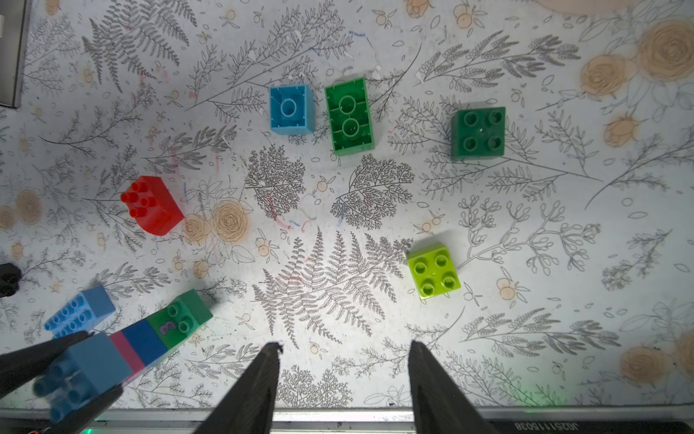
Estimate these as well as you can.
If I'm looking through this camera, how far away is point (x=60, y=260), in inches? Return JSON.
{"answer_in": 11.1}
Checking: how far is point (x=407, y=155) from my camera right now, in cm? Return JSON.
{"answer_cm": 20.2}
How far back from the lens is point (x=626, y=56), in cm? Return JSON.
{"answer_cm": 17.1}
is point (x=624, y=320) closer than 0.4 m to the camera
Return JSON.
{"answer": true}
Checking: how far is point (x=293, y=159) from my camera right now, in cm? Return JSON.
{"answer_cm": 22.0}
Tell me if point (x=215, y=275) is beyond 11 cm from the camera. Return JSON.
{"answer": true}
